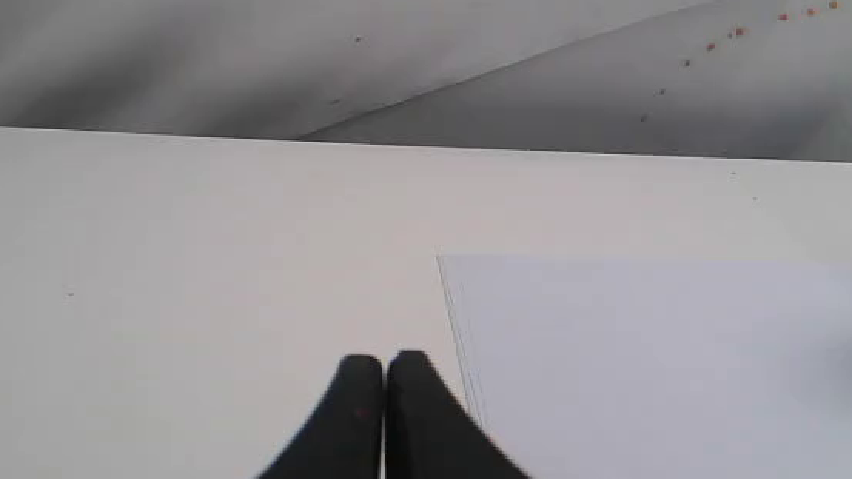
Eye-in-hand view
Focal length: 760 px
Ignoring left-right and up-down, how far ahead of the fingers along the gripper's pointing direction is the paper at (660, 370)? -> roughly 0.292 m
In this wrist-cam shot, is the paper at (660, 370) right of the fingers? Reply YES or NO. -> YES
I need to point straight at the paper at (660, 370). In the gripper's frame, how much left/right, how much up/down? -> right 0.163 m and down 0.160 m
